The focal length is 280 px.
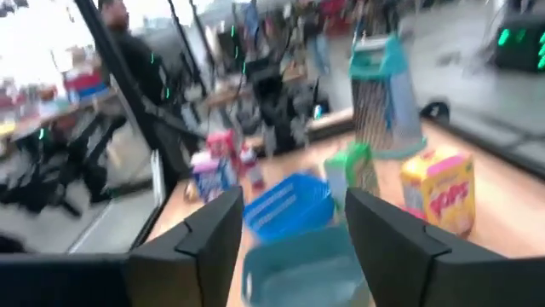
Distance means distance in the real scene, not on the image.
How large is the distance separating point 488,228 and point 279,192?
1.061 ft

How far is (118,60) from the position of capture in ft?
2.329

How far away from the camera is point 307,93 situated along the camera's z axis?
0.610 metres

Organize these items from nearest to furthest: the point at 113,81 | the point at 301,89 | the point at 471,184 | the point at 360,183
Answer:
the point at 471,184
the point at 360,183
the point at 301,89
the point at 113,81

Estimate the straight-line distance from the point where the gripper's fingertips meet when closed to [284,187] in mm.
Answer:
433

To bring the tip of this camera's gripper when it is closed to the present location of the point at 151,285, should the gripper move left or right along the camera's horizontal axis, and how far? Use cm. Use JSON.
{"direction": "left", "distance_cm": 2.8}

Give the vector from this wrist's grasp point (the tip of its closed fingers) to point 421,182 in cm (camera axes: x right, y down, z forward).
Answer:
(16.6, 1.7, 21.5)

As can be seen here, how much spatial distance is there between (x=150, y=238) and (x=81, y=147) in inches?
15.90

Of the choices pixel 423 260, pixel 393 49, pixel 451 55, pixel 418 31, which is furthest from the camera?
pixel 418 31

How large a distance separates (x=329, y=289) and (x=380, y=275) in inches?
12.56

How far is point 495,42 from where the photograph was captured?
3.091 metres

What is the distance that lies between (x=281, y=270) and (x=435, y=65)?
455.0cm

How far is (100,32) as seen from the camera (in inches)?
27.00

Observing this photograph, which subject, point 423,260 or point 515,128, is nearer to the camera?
point 423,260

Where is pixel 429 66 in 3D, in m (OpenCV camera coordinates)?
(2.312, -1.245, 4.011)

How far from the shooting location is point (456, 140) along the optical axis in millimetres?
589

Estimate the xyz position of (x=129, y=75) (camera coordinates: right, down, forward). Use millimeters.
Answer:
(-379, -206, 738)

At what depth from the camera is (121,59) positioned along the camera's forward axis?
0.718 meters

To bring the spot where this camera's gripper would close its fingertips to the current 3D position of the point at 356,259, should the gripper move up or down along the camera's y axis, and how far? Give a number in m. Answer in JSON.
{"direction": "down", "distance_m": 0.121}

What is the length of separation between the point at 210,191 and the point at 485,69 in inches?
154.88

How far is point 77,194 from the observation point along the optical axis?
758mm

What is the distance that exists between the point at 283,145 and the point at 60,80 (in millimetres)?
3121

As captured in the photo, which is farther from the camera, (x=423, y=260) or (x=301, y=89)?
(x=301, y=89)

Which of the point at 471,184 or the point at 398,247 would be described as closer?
the point at 398,247

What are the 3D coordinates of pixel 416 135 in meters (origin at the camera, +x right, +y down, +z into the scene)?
(0.317, -0.037, 0.599)

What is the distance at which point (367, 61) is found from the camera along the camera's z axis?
0.589 metres

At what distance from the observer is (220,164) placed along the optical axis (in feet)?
1.781
